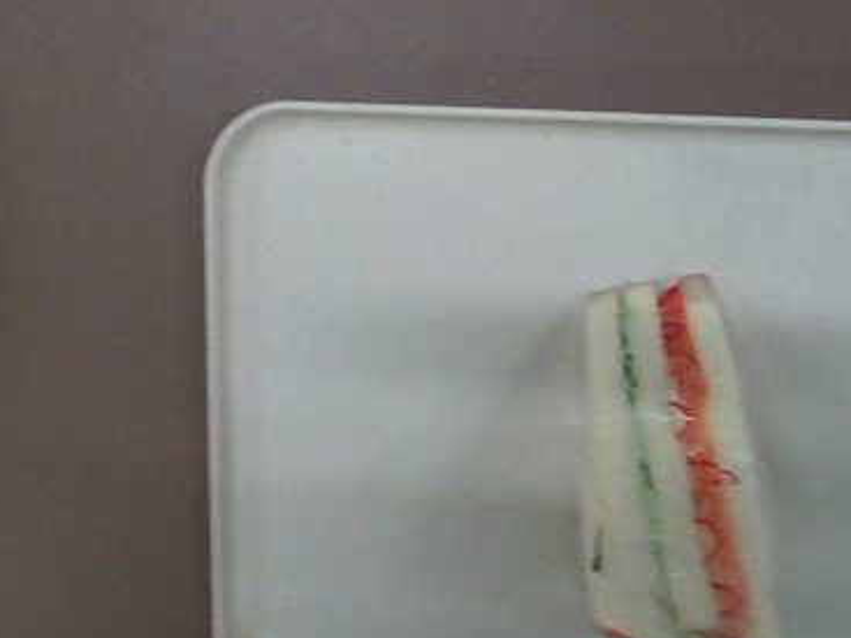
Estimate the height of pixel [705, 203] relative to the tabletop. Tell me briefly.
It's 0.0 centimeters up.
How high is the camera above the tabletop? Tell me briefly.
The camera is at 36.1 centimeters.
